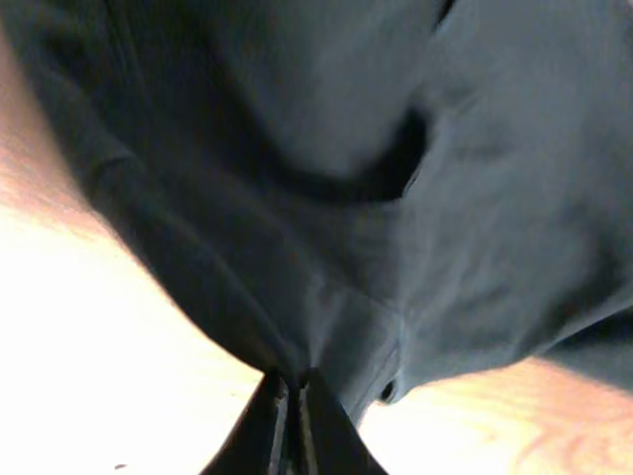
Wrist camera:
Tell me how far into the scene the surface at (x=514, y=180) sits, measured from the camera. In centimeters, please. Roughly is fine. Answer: 29
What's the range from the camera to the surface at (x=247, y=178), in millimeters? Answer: 192
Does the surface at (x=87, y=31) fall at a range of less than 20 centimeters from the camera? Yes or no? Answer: Yes.
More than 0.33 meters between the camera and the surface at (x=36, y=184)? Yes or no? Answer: No.
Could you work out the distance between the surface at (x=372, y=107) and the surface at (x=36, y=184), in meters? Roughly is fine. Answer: 0.16
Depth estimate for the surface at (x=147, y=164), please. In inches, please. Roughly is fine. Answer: 7
